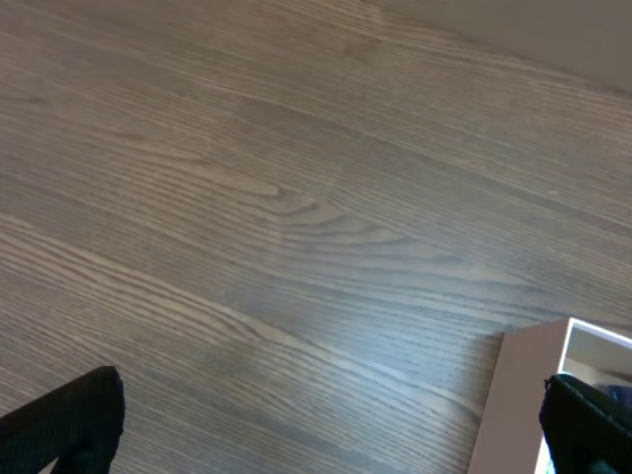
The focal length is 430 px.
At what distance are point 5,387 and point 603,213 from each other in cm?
56.4

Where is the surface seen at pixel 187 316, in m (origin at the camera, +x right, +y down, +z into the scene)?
(-0.111, 0.069, 0.378)

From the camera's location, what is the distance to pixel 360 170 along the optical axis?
0.42 metres

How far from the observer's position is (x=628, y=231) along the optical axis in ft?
1.34

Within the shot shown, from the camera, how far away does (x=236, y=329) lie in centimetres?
37.5

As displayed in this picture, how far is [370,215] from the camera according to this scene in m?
0.41

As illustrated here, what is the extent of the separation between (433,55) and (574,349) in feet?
1.09

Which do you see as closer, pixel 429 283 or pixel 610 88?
pixel 429 283

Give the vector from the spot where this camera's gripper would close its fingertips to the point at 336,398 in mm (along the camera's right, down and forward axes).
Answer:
(14, 102, 264)

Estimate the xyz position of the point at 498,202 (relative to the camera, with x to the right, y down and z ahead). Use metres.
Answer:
(0.181, -0.035, 0.416)

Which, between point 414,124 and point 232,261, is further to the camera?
point 414,124

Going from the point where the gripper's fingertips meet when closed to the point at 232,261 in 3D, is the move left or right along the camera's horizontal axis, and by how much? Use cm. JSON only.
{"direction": "left", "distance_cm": 7.9}

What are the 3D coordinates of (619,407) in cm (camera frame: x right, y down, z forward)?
(5.4, 3.0, 7.2)

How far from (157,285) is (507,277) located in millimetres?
321

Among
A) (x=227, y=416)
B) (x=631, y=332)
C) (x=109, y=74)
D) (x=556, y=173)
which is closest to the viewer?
(x=227, y=416)

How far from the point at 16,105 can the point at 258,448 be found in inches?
15.97

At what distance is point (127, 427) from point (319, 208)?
24.6cm

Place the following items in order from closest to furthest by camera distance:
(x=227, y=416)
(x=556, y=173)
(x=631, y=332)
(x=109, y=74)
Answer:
(x=227, y=416)
(x=631, y=332)
(x=556, y=173)
(x=109, y=74)

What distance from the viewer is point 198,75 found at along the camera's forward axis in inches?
17.94

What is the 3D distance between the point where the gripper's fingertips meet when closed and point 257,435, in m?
0.29

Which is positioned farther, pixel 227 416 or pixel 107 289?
pixel 107 289

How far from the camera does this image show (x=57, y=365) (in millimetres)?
364

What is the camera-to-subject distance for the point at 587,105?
1.484 ft

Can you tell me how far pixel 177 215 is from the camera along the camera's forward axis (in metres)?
0.41

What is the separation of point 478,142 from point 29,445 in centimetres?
44.5

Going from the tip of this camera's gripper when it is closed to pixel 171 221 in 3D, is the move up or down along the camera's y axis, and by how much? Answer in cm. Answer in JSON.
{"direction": "up", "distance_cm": 4.8}

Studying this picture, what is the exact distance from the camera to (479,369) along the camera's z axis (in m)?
0.37
